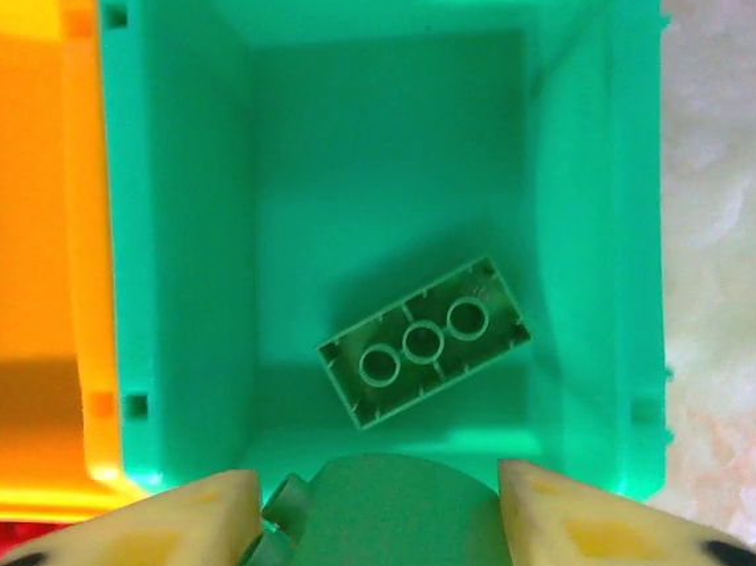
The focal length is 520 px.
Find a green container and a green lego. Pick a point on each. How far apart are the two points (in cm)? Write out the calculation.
Green container: pixel (174, 236), depth ~ 12.8 cm
Green lego: pixel (387, 528), depth ~ 7.7 cm
Gap in the image plane ~ 7.0 cm
Depth gap = 12.8 - 7.7 = 5.1 cm
Distance = sqrt(gap in the image plane**2 + depth gap**2) = sqrt(7.0**2 + 5.1**2) = 8.7 cm
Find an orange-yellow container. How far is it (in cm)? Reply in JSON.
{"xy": [15, 236], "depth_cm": 20.3}
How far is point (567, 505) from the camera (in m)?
0.073
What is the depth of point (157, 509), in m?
0.075
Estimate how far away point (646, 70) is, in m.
0.105
